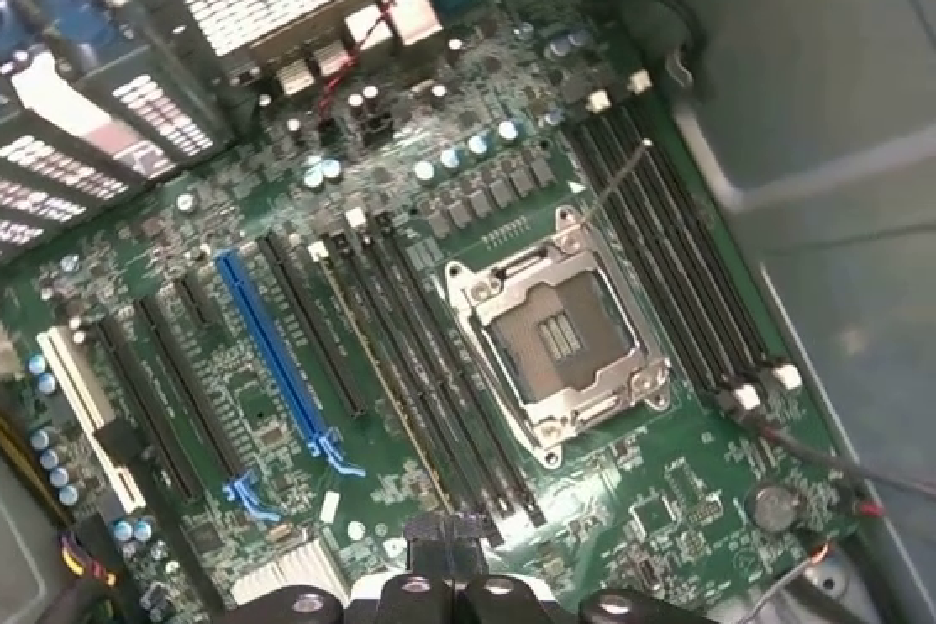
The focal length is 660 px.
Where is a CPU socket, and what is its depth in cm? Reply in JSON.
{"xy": [557, 330], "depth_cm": 29.7}
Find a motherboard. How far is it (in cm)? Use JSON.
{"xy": [459, 290], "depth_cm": 29.6}
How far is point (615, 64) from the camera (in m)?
0.300
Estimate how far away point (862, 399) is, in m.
0.271
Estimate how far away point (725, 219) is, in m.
0.300
